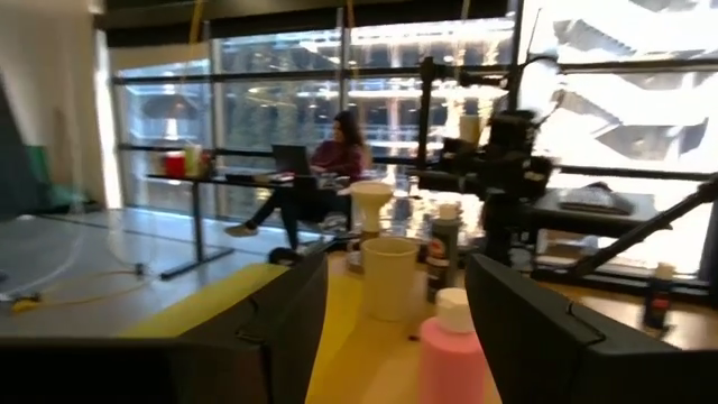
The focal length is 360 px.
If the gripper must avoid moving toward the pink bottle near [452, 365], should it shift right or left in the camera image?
left
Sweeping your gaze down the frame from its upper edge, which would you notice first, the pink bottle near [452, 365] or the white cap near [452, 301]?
the white cap
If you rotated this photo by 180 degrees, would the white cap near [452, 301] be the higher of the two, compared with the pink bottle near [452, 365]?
no
